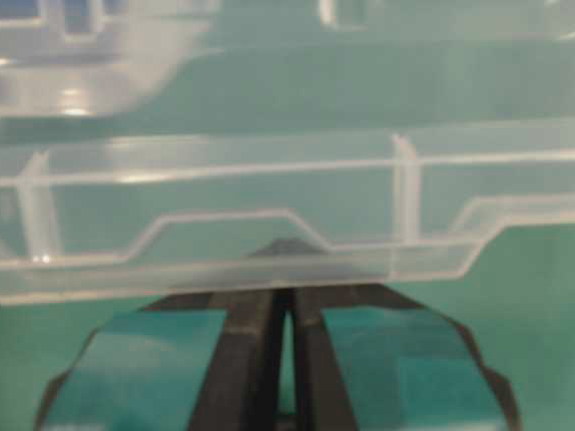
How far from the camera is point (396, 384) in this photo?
73 millimetres

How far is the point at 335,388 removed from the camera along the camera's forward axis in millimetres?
73

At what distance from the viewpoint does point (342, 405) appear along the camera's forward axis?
70mm

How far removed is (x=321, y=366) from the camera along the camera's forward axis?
0.077 meters

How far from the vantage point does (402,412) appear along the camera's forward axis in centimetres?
6.8
